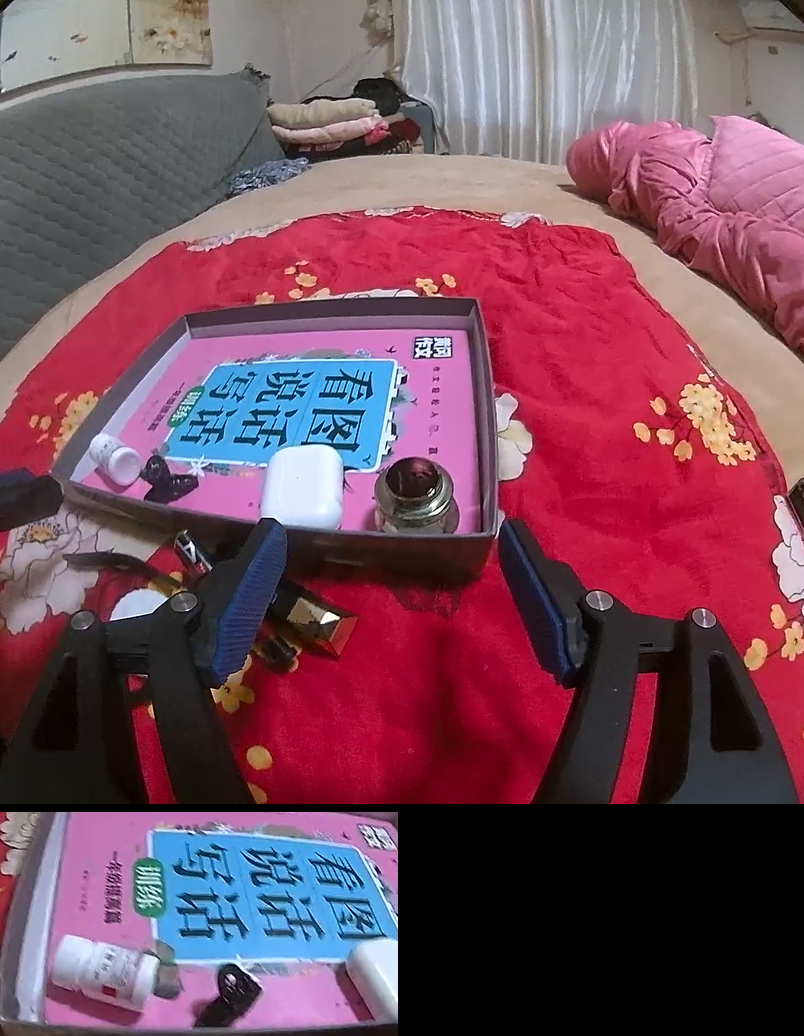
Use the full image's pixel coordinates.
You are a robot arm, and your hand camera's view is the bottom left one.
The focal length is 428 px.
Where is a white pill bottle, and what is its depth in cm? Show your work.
Location: (98, 971)
Edges: (95, 999), (111, 944)
Span in pixels = √((111 − 95)² + (999 − 944)²) = 57 px
Actual span ≈ 2.6 cm
Distance from the camera = focal length × actual span ÷ span in pixels = 428 × 2.6 ÷ 57 = 19.5 cm
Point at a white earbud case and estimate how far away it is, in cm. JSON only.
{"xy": [388, 979], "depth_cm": 22.4}
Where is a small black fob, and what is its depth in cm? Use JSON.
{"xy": [230, 992], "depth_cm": 19.5}
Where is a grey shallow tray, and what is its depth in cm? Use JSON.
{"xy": [28, 901], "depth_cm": 20.7}
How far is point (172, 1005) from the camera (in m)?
0.21
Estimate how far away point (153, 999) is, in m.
0.21
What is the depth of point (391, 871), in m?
0.33
